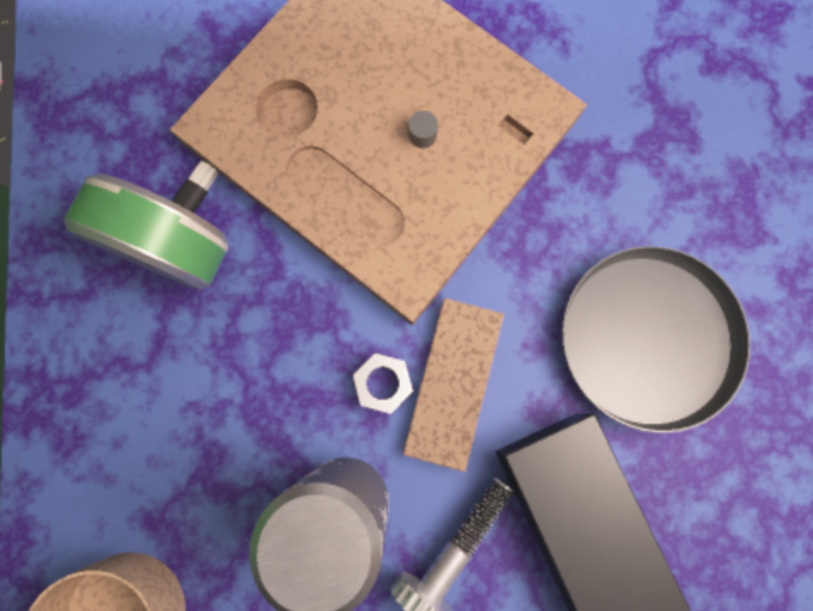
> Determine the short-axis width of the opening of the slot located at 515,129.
1.0 cm
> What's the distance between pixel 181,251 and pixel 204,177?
8.8 cm
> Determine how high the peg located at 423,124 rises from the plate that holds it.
1.6 cm
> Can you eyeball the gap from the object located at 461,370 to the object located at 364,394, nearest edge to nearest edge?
0.4 cm
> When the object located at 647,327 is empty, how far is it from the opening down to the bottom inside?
1.5 cm
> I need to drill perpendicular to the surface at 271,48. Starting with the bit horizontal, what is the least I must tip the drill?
90°
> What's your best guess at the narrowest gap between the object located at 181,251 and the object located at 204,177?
0.6 cm
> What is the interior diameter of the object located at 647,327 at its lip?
11.2 cm
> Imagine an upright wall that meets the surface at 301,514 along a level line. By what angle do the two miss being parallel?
90°
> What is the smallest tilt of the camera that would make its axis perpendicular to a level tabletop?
9°
